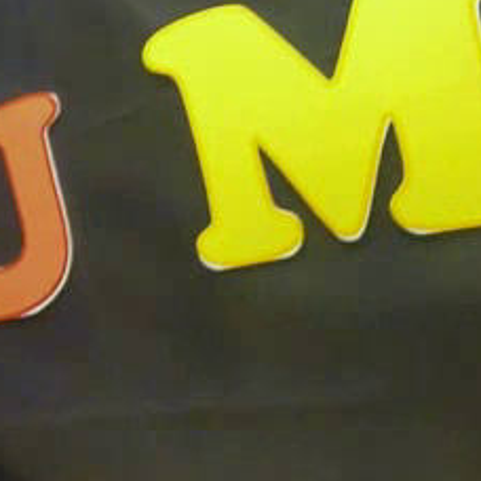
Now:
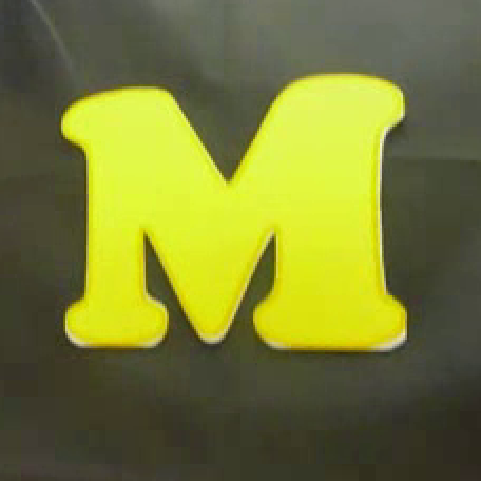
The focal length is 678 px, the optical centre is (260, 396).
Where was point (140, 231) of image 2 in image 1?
[252, 144]
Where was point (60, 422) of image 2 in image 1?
[213, 352]
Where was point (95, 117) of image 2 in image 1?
[176, 44]
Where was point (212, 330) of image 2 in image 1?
[350, 228]
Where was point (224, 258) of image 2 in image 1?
[346, 154]
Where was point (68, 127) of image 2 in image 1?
[151, 61]
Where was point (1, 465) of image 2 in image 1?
[166, 407]
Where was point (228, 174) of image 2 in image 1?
[328, 71]
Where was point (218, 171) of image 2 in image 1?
[317, 71]
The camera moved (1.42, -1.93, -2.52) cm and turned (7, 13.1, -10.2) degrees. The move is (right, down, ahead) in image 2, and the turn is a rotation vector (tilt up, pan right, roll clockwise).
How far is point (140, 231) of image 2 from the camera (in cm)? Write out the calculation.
Match in image 1: (252, 144)
Lens distortion: too large to triangulate
Depth ≈ 67.5 cm
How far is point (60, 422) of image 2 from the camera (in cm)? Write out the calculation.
Match in image 1: (213, 352)
Lens distortion: too large to triangulate
Depth ≈ 73.7 cm
